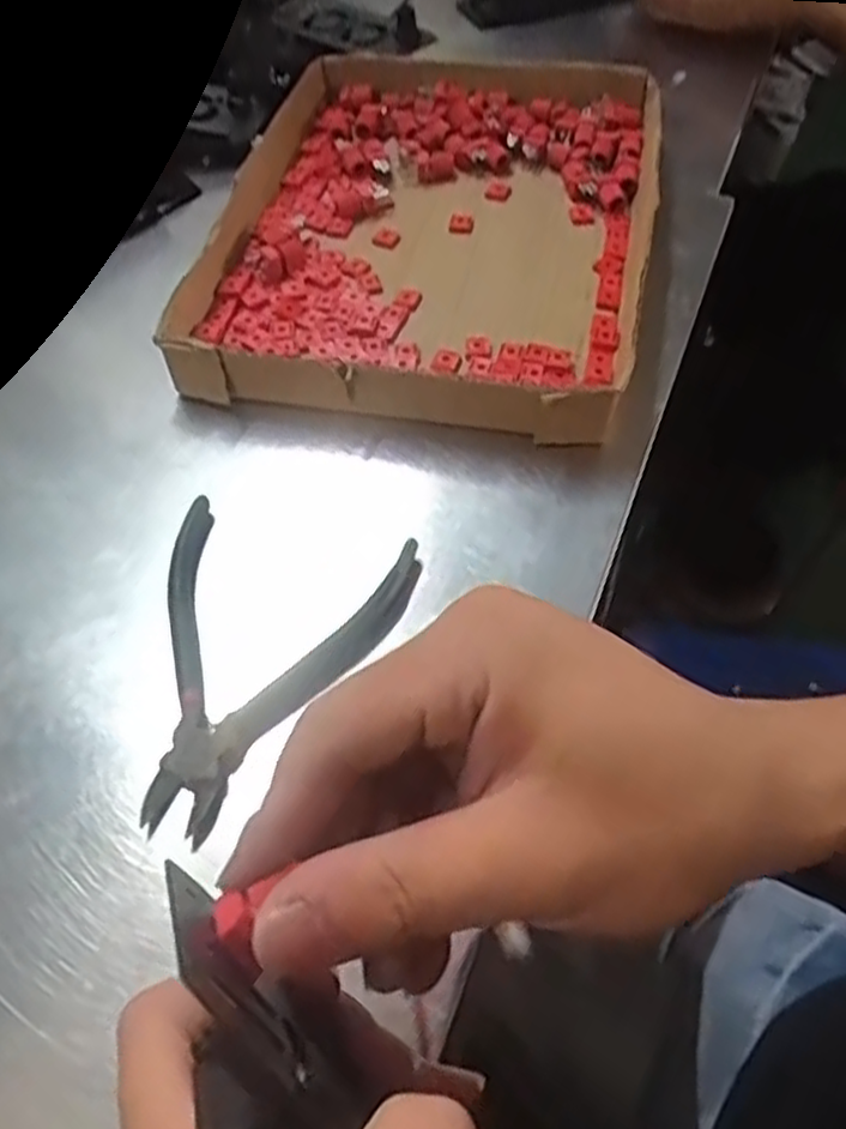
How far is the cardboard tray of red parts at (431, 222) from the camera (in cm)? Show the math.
Opposite edges: (155, 331), (638, 328)
True size parallel to the image plane ≈ 28.2 cm
Size in the image = sqrt((638 - 155)^2 + (331 - 328)^2) = 483 px
Focal length ≈ 850 px
Distance from the camera = focal length * true size / size in the image = 850 * 28.2 / 483 = 49.6 cm
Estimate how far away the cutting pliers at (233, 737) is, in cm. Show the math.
Opposite edges: (206, 498), (141, 827)
True size parallel to the image plane ≈ 13.3 cm
Size in the image = sqrt((206 - 141)^2 + (827 - 498)^2) = 335 px
Distance from the camera = focal length * true size / size in the image = 850 * 13.3 / 335 = 33.7 cm
